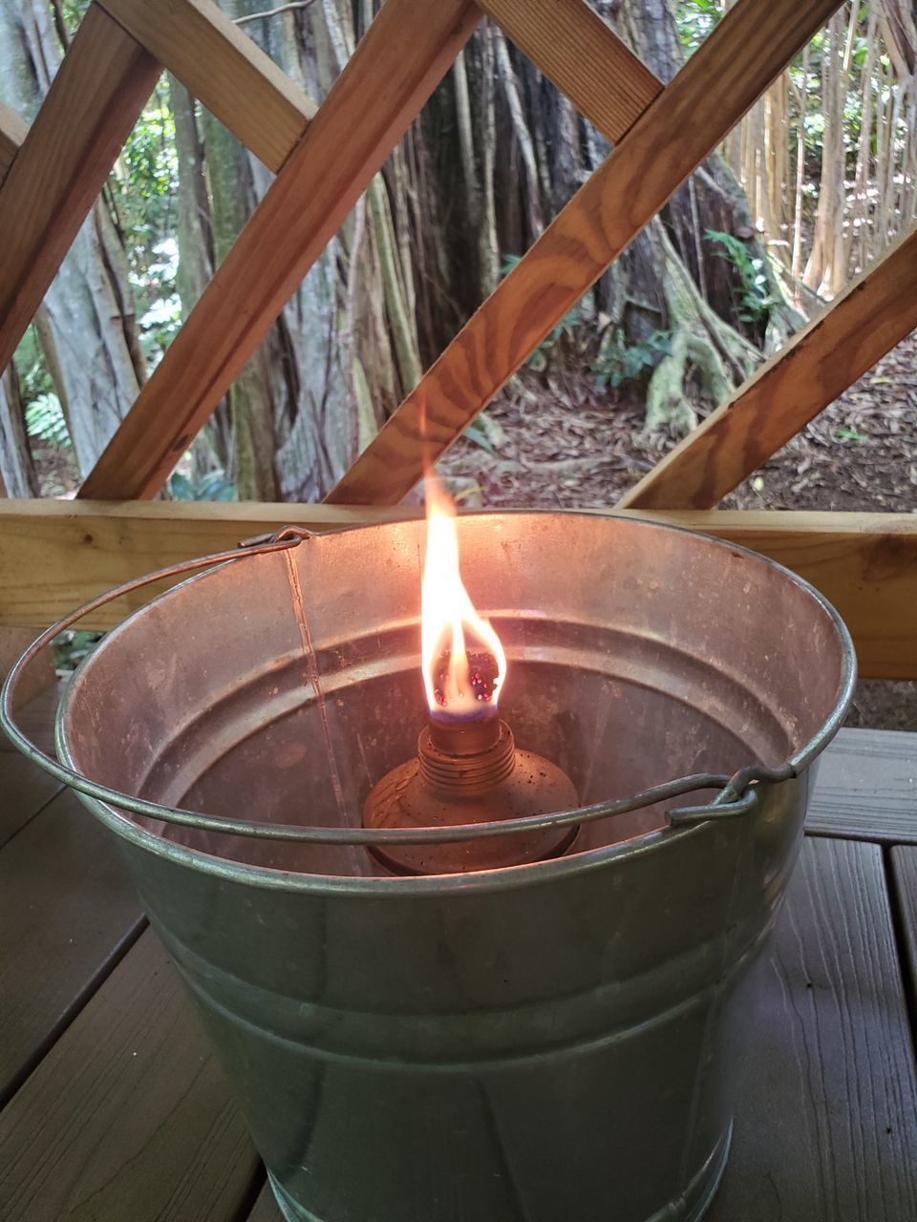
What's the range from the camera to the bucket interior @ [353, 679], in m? 0.617 m
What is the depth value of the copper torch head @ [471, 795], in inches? 20.3 in
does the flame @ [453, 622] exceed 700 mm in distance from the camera no
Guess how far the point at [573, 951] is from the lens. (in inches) 16.3 in
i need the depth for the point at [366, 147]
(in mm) 633 mm
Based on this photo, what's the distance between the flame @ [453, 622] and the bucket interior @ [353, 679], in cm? 10.6 cm
